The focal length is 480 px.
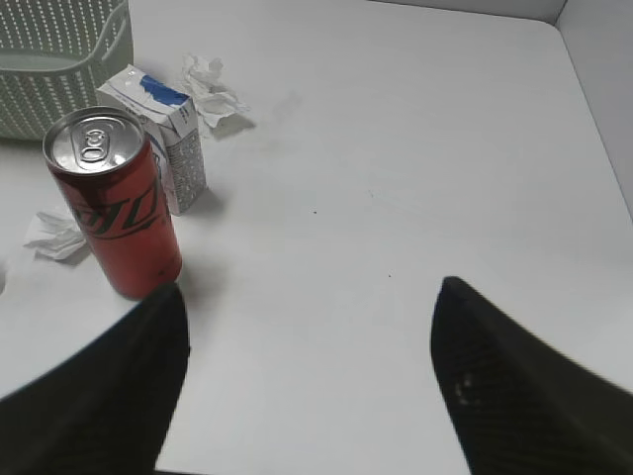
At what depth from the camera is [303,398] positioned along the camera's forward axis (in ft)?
1.009

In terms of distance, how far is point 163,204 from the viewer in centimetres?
30.7

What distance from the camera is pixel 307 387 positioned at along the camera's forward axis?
31.2 cm

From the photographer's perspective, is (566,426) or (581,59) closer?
(566,426)

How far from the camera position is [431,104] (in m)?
0.508

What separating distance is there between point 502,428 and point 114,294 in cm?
31.9

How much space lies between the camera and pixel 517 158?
462 millimetres

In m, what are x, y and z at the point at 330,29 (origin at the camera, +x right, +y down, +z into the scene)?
(0.015, -0.232, 0.595)

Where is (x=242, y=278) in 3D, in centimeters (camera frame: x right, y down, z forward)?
(-5.7, 4.4, 36.2)

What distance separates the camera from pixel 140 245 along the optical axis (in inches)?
11.98

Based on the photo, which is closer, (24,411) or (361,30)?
(24,411)

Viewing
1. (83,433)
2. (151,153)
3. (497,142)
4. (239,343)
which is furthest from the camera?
(497,142)

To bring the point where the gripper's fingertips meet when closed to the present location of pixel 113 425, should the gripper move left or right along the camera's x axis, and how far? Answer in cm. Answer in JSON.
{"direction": "left", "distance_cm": 3.1}

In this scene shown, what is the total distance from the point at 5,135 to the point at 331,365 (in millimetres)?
356

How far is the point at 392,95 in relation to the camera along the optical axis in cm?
51.6

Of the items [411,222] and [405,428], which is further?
[411,222]

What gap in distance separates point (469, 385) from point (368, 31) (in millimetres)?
560

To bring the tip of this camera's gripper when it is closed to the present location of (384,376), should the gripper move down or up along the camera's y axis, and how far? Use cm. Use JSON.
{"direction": "down", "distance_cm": 7.8}

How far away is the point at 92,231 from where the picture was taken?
11.34 inches

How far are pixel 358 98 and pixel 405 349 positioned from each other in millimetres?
281

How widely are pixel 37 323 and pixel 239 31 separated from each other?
0.402 metres

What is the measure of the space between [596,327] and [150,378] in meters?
0.350

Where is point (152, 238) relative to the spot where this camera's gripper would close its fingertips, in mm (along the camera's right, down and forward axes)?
(-104, -13, 186)

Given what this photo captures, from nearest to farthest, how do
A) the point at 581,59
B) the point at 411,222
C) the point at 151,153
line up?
the point at 151,153
the point at 411,222
the point at 581,59

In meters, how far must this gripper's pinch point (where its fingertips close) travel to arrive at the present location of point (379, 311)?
0.238

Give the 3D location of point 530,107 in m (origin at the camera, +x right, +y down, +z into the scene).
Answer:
(0.222, -0.117, 0.511)

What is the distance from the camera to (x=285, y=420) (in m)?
0.299
